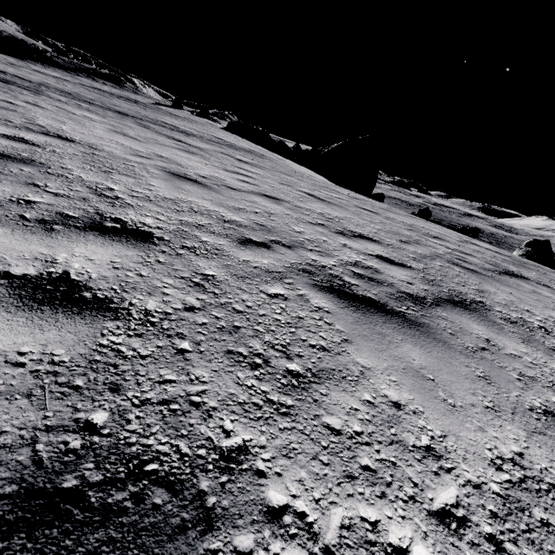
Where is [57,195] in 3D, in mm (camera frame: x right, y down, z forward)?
(-2166, -807, 2734)

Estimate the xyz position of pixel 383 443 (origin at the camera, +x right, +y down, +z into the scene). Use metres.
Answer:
(0.52, 0.81, 1.35)

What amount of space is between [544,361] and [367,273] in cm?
192

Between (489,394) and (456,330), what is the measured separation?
0.90m

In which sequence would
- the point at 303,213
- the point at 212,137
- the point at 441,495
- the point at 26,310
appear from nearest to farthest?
the point at 441,495, the point at 26,310, the point at 303,213, the point at 212,137

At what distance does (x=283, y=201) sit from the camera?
6027mm

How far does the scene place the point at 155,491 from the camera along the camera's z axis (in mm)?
916

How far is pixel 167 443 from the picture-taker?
3.46 feet

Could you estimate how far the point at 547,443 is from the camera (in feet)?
5.63

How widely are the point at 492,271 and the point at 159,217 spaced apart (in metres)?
6.69

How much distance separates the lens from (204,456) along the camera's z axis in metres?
1.05

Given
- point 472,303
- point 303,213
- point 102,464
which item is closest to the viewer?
point 102,464

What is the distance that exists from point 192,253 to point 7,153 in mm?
2969

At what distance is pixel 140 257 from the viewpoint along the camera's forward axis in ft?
7.14

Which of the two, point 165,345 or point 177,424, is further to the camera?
point 165,345

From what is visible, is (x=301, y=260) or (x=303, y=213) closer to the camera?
(x=301, y=260)

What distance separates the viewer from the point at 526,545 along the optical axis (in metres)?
1.13

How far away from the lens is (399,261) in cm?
450

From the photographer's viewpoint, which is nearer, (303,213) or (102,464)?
(102,464)

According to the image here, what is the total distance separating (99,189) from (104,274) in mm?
1957

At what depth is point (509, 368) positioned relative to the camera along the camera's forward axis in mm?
2441

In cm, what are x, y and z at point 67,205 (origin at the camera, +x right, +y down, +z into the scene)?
(-196, -67, 259)

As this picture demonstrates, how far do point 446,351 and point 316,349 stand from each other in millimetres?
1294
